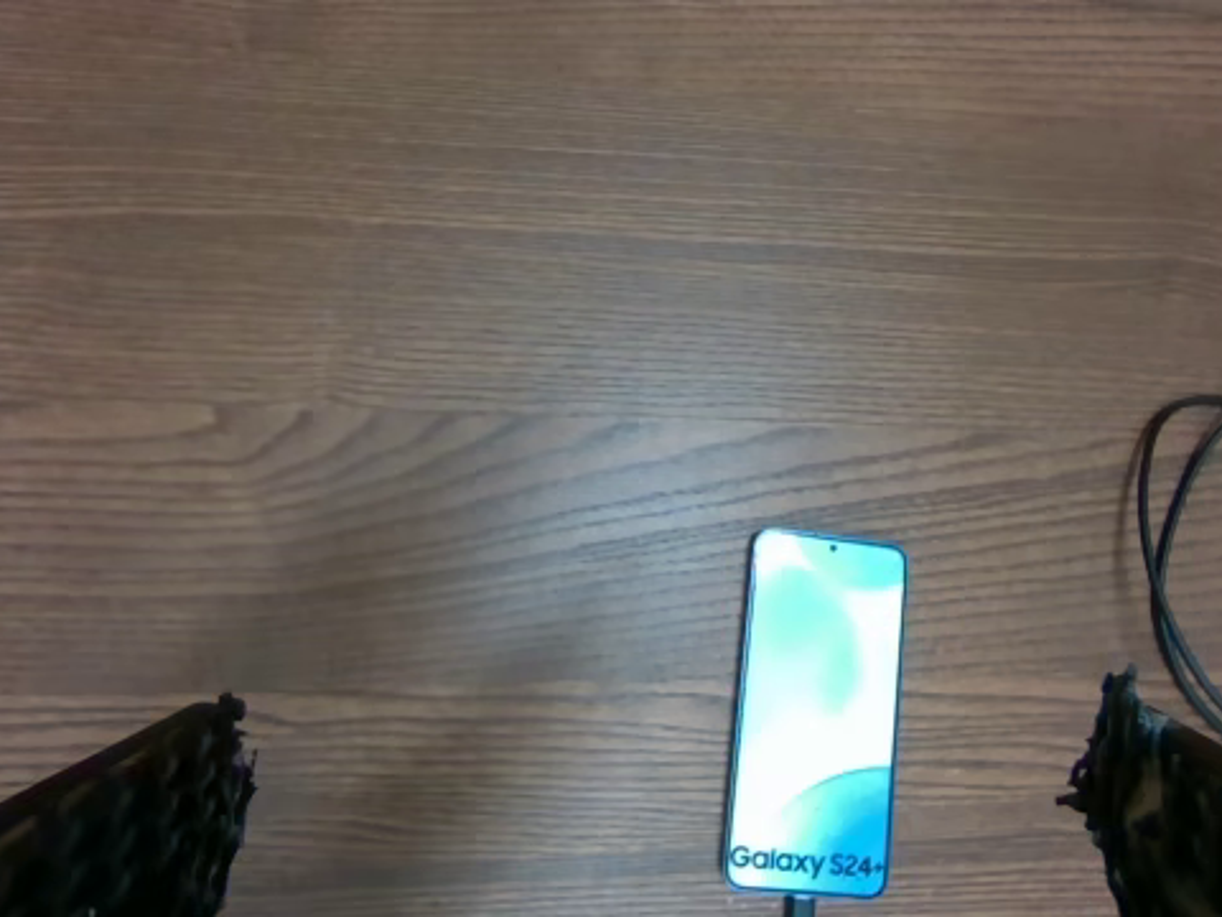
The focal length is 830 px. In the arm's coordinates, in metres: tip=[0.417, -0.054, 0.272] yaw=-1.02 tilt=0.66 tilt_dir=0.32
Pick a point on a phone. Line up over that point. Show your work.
Phone: at (818, 714)
Where the gripper would land: (527, 647)
Offset right in the picture ≈ 0.131 m
Offset up in the picture ≈ -0.029 m
Picture right, in the arm's axes = (cos(yaw), sin(yaw)) = (cos(-1.02), sin(-1.02)) = (0.523, -0.852)
Picture up, in the arm's axes = (-sin(yaw), cos(yaw)) = (0.852, 0.523)
Move = offset right × picture right + offset up × picture up = 0.131 × (0.523, -0.852) + (-0.029) × (0.852, 0.523) = (0.044, -0.127) m
New position = tip + move = (0.417, -0.054) + (0.044, -0.127) = (0.461, -0.181) m
Length of the move = √(0.044² + (-0.127)²) = 0.134 m
Lined up before moving (within 0.02 m)? 0.134 ≥ 0.02, so no
